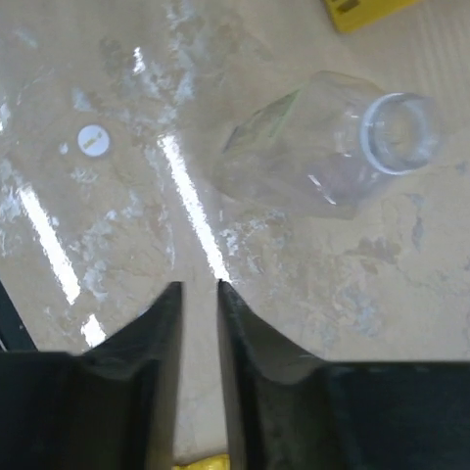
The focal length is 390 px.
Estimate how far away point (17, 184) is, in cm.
36.3
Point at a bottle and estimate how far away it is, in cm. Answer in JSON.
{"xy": [317, 152], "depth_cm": 21.6}
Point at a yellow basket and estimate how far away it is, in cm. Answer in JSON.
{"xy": [350, 15], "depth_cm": 36.5}
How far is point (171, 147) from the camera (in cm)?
38.7
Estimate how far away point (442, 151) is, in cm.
45.1
